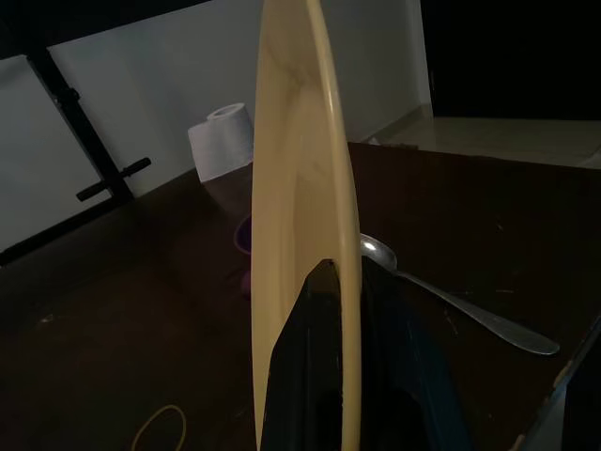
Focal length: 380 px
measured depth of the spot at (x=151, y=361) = 0.32 m
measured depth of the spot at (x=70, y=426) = 0.29 m
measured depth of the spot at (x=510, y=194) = 0.36 m
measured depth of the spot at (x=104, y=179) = 1.19 m
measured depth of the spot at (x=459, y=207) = 0.37 m
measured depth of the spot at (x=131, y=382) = 0.31 m
